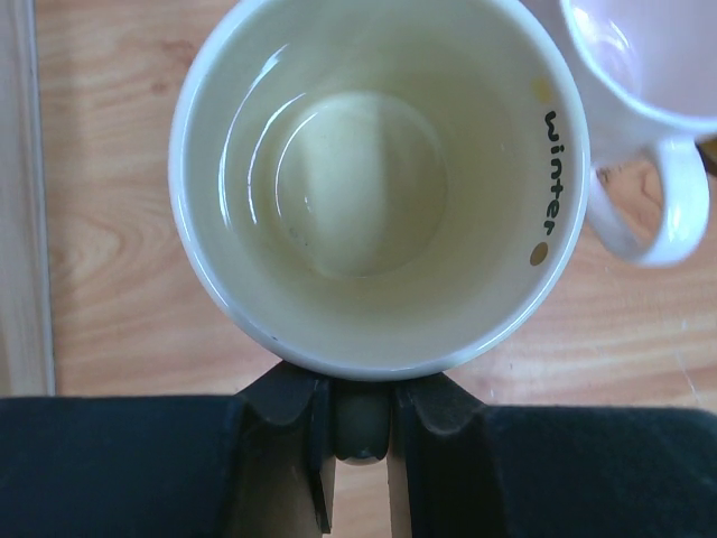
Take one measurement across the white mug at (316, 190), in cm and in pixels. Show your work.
Actual size: about 8.5 cm
Endpoints: (170, 190), (587, 190)
Apparent size = 587 - 170 = 417 px
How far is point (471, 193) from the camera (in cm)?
12.9
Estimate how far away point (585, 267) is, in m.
0.221
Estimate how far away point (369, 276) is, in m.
0.146
